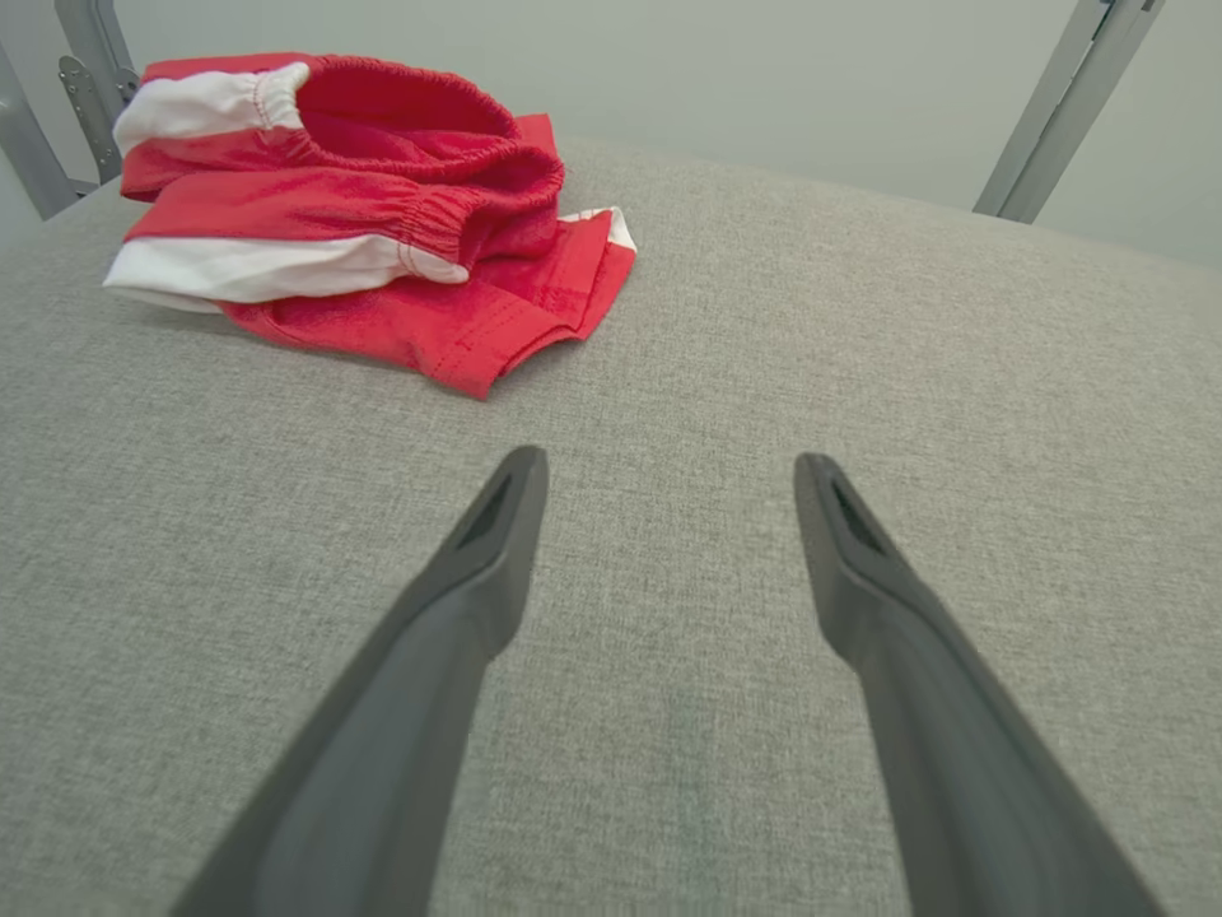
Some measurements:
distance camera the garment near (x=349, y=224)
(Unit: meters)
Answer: 0.189 m
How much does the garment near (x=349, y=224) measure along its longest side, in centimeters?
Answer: 19.9 cm
